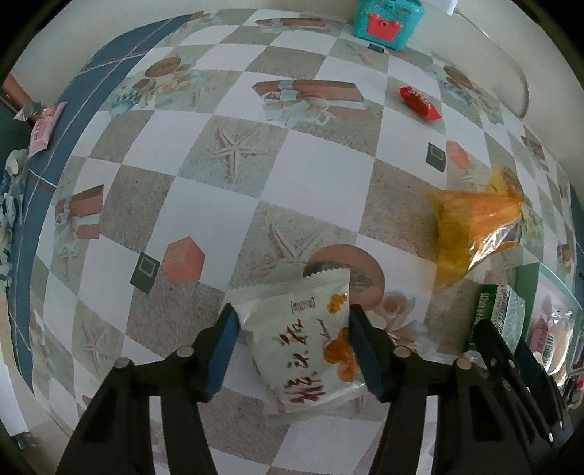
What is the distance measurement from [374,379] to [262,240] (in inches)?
3.87

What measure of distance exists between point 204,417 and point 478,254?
210mm

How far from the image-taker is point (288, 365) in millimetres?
106

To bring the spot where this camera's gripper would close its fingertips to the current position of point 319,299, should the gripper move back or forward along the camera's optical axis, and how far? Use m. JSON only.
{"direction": "back", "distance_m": 0.019}

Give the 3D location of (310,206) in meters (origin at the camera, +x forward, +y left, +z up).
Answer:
(0.140, -0.012, 0.028)

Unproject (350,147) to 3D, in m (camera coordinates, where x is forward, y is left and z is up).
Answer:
(0.147, -0.044, 0.075)

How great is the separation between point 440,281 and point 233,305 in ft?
0.46

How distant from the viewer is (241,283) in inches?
5.19

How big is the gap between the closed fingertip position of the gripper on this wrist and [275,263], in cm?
2.9

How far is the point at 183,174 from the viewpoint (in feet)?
0.46

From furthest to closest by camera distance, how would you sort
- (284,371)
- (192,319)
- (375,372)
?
(192,319) > (284,371) > (375,372)

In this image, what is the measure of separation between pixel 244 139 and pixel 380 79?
0.15m

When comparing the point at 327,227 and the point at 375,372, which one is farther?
the point at 327,227

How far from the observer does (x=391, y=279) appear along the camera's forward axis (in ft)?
0.44

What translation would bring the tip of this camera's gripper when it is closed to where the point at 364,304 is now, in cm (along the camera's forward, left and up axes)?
(0.1, -4.6, 0.2)

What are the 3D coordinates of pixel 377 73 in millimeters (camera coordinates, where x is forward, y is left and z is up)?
(164, -90, 183)

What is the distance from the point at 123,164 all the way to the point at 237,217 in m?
0.12

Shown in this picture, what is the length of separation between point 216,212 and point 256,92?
113 millimetres

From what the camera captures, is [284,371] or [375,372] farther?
[284,371]

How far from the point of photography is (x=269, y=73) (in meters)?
0.16

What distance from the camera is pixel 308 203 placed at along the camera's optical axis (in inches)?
5.52

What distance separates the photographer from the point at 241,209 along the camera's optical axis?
0.14 metres

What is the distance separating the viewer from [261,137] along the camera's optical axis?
147 mm

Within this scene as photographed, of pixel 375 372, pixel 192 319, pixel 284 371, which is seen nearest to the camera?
pixel 375 372

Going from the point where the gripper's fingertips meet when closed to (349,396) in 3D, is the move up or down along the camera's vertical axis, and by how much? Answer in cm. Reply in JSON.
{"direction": "down", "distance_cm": 4.8}

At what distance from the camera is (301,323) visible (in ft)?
0.36
